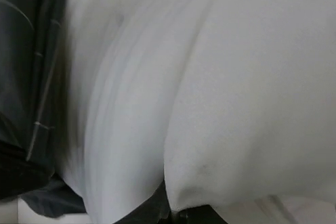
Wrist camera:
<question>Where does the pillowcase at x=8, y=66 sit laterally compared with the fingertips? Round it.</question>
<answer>0.12 metres to the left</answer>
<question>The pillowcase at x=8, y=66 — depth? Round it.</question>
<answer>0.18 metres</answer>
